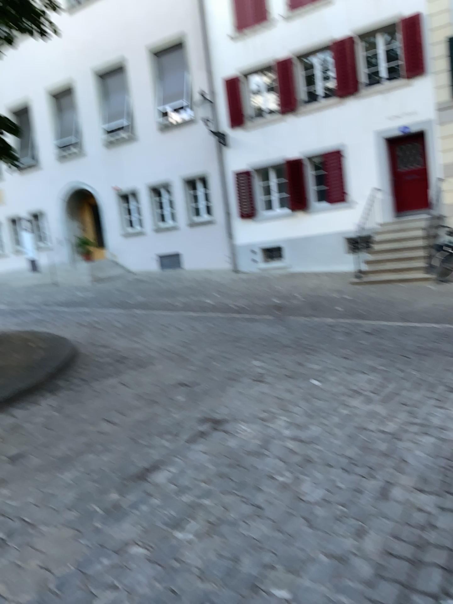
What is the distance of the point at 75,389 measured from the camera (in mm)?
4688

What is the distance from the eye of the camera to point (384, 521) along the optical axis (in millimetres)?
2270

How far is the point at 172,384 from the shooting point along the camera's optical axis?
15.4ft

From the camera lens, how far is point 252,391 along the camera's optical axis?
4.36 m

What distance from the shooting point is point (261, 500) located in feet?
8.27

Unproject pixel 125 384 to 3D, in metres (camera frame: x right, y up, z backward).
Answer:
(-0.94, -0.84, -4.76)

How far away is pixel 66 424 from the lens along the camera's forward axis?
3.77 m

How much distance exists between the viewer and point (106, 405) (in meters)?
4.16

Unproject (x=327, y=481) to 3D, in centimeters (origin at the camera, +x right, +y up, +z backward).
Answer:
(54, -98, -268)

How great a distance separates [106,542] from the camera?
223 centimetres

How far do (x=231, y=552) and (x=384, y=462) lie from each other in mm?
1158

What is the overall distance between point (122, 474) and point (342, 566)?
1.39 m

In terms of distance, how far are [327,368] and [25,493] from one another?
10.0 feet

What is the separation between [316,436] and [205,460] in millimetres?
764

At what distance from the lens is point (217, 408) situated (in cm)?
397

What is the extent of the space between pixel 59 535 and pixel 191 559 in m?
0.66

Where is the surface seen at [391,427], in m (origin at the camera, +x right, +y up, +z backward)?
(1.11, -0.88, -3.39)
